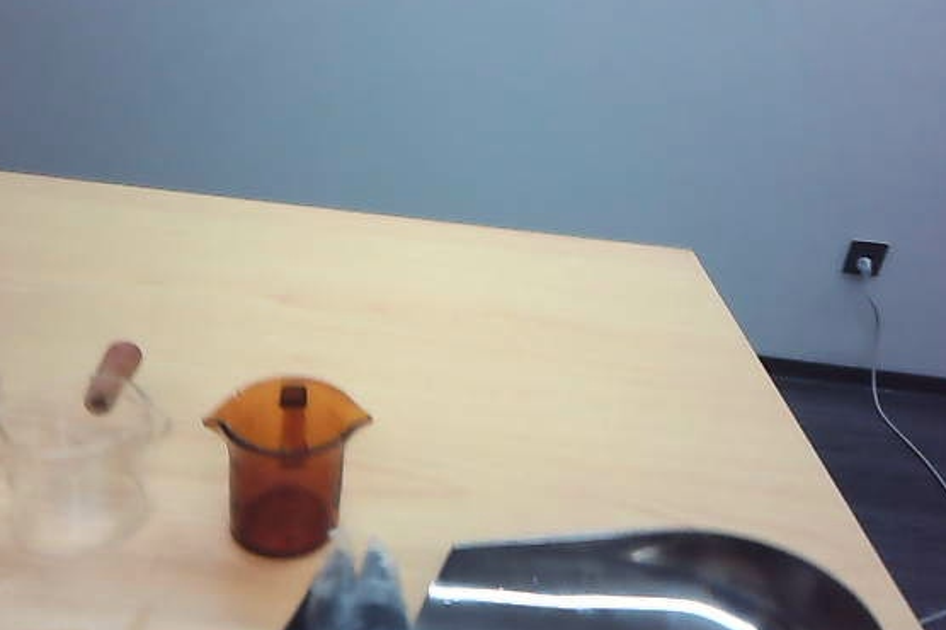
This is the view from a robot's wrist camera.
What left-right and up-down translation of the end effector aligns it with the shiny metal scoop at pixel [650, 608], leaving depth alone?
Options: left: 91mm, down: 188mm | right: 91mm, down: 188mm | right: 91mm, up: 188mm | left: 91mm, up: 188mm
right: 91mm, down: 188mm

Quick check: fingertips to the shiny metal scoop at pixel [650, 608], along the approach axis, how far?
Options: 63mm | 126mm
126mm

